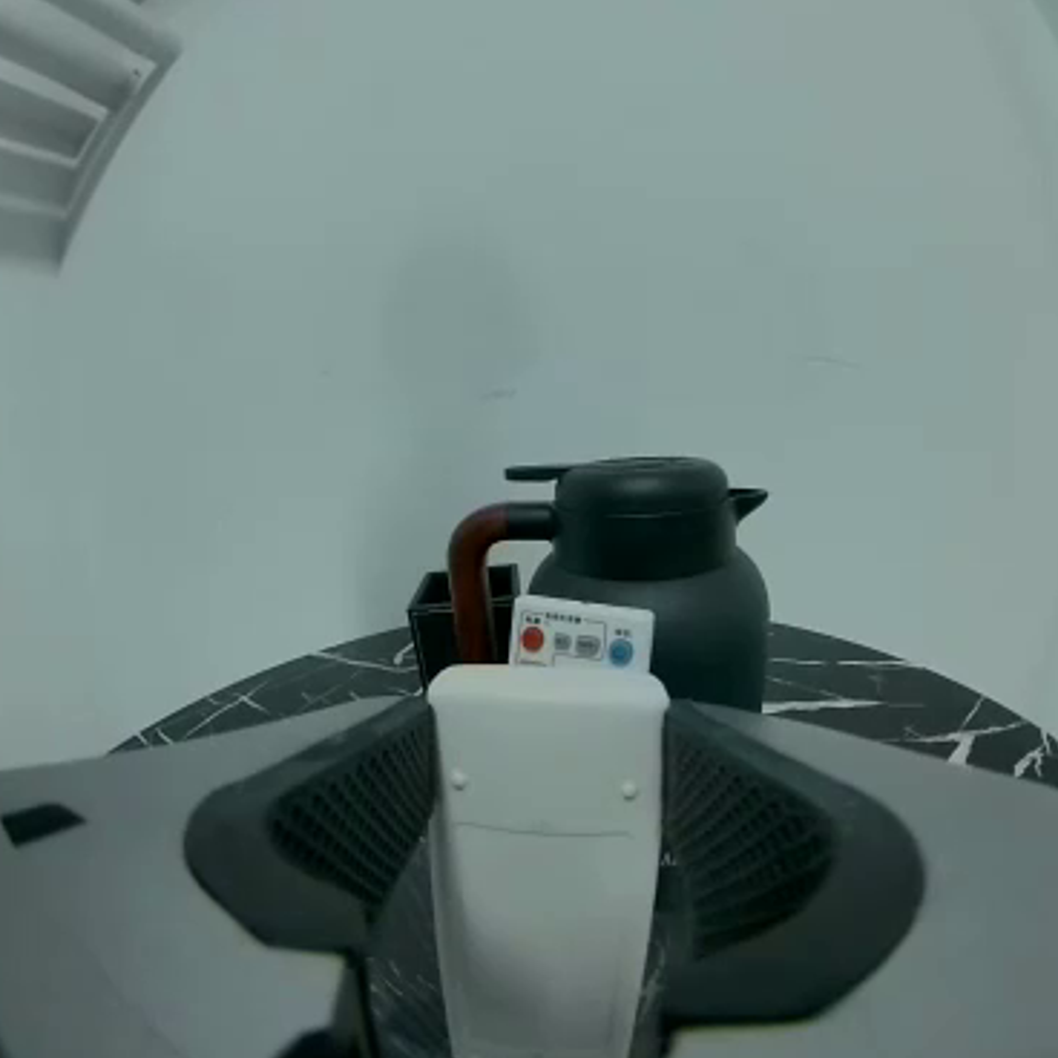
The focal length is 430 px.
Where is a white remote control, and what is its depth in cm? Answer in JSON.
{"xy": [550, 633], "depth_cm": 14.9}
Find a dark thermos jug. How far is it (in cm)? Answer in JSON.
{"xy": [642, 530], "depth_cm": 19.1}
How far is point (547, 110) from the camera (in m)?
0.496
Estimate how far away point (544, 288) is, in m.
0.539
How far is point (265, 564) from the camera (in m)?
0.689
